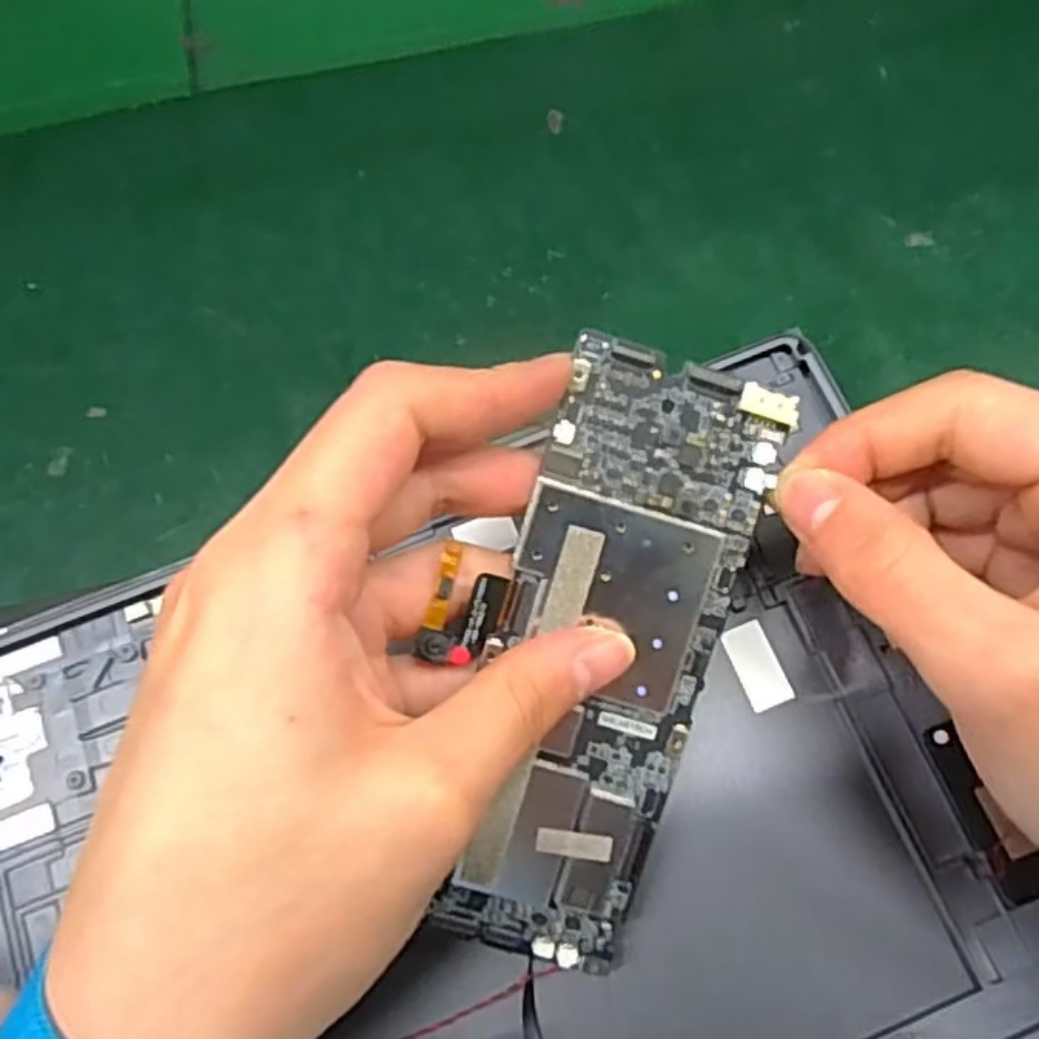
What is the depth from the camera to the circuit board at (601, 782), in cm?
17.7
